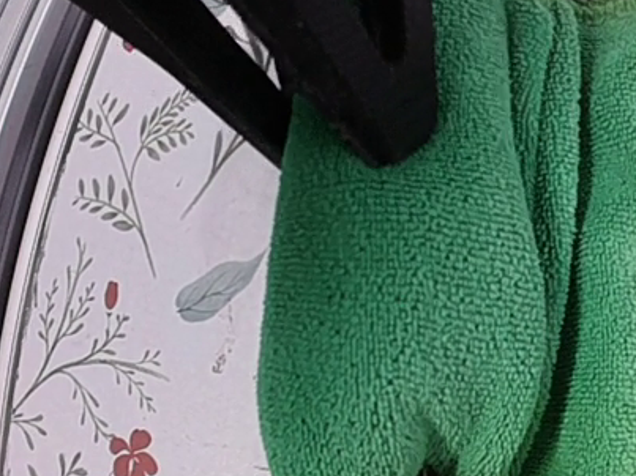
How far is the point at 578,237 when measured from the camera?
96 mm

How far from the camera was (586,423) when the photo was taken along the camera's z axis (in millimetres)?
89

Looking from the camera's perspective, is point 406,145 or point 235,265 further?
point 235,265

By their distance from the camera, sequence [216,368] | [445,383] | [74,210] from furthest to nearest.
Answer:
1. [74,210]
2. [216,368]
3. [445,383]

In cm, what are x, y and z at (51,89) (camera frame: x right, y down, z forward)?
(-11.7, -6.3, 20.9)

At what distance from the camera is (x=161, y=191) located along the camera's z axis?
155 millimetres

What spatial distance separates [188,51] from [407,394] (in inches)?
2.67

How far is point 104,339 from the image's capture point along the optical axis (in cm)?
15.3

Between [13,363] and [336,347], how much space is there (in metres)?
0.146

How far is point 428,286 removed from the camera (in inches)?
3.26

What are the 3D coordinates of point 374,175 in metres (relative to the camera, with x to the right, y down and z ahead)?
(0.009, -0.010, 0.088)

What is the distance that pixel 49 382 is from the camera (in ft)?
0.518

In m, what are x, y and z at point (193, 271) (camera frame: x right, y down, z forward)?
(-0.034, 0.009, 0.146)

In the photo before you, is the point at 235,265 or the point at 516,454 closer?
the point at 516,454

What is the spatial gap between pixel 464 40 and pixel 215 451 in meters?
0.115

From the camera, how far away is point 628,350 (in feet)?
0.288

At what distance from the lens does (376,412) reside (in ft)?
0.259

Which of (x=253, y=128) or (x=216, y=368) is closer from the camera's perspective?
(x=253, y=128)

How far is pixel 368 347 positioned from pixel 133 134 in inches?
4.60

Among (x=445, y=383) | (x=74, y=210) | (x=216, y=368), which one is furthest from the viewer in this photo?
(x=74, y=210)

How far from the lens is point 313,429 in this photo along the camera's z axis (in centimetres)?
8.0

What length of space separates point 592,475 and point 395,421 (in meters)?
0.044
